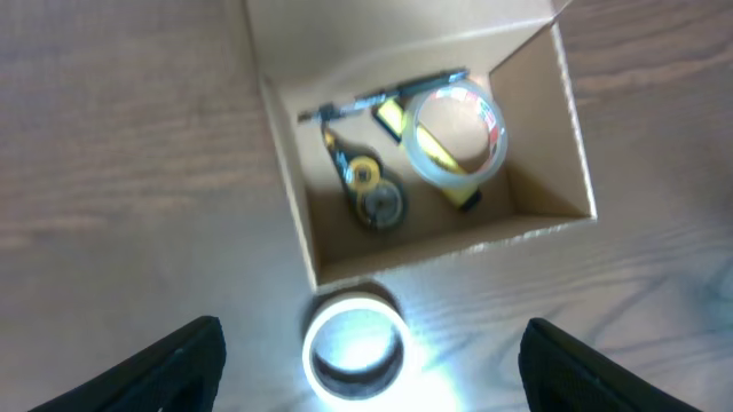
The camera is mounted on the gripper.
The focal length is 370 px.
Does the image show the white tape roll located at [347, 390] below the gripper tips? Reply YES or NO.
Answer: YES
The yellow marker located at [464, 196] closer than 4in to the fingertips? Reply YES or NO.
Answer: NO
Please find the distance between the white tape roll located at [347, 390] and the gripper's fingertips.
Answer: 10.0in
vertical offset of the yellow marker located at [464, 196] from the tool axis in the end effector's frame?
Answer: 2.4in down
